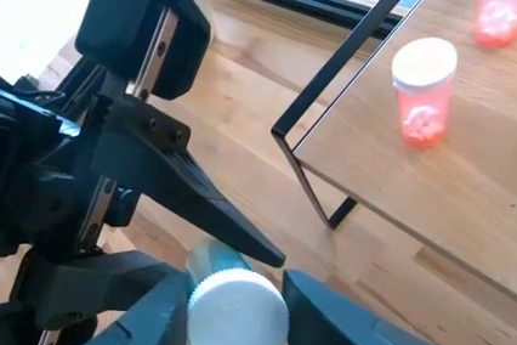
The pink bottle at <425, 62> remains still. In the picture, must the white cap at <238, 311> travel down or up to get to it?

up

Someone wants to drag the white cap at <238, 311> to the pink bottle. Do they drag it right or left in the picture?

right

Imagine the robot picked up the white cap at <238, 311> and placed it at the pink bottle. Would it have moved the object closer to the camera or farther from the camera?

farther

Looking at the gripper camera image, is the pink bottle narrower than 0.04 m? Write 1 for yes and 0 for no.

1

